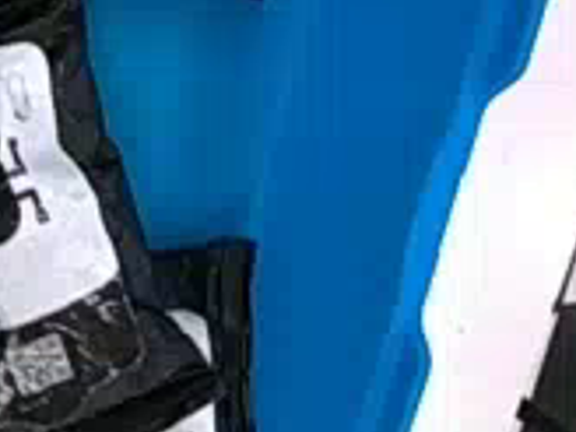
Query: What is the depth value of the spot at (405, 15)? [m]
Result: 0.230 m, roughly.
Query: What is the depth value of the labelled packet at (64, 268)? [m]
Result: 0.199 m, roughly.
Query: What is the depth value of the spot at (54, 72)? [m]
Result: 0.193 m, roughly.
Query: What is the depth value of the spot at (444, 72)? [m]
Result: 0.220 m, roughly.
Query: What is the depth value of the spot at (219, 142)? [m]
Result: 0.259 m, roughly.
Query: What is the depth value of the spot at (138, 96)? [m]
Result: 0.239 m, roughly.
